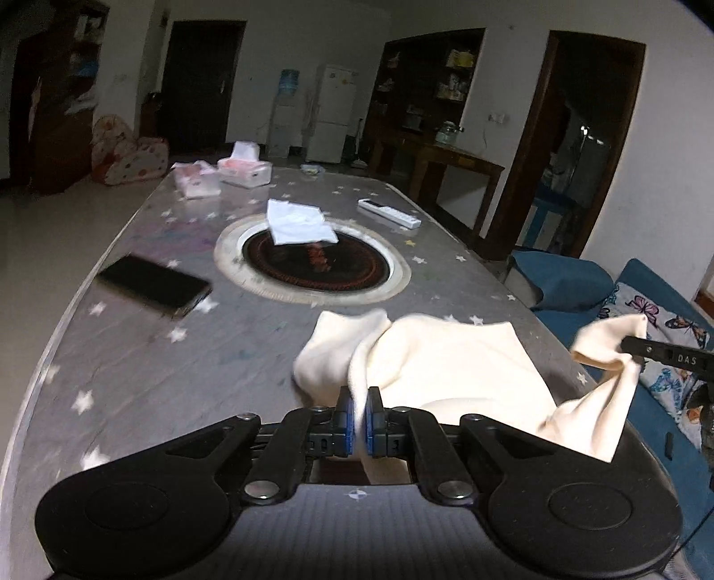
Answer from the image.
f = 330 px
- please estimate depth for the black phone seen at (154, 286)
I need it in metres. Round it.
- It's roughly 0.35 metres from the lens.
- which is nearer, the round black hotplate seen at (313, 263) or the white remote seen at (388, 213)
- It's the round black hotplate.
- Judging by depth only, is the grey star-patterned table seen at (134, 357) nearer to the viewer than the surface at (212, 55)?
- yep
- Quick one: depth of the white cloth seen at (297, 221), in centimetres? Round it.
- The depth is 61 centimetres.
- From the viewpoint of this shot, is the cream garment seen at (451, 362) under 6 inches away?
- nope
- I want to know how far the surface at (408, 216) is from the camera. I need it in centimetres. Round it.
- 75 centimetres.
